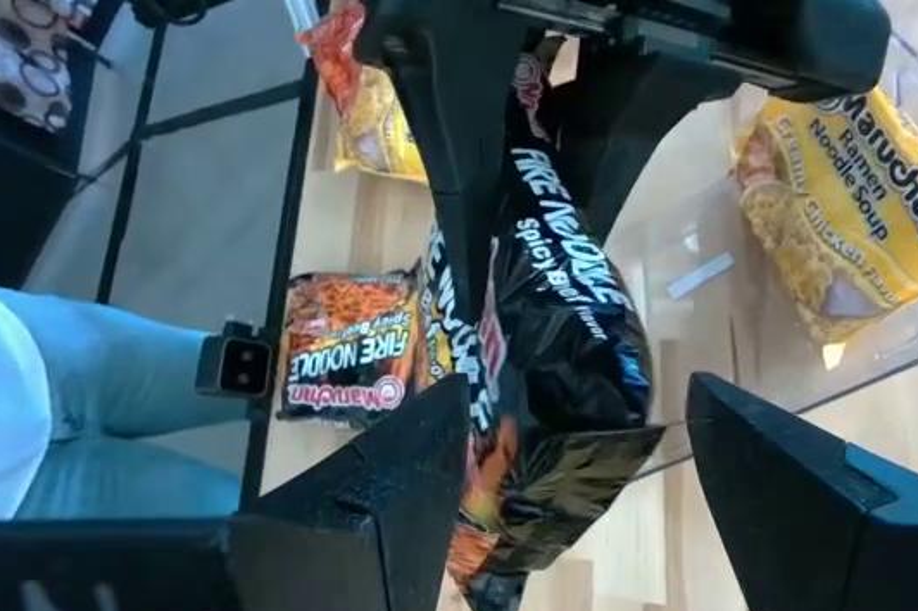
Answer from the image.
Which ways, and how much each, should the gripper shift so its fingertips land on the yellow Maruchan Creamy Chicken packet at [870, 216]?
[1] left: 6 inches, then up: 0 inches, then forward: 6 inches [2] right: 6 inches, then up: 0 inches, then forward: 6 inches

[2]

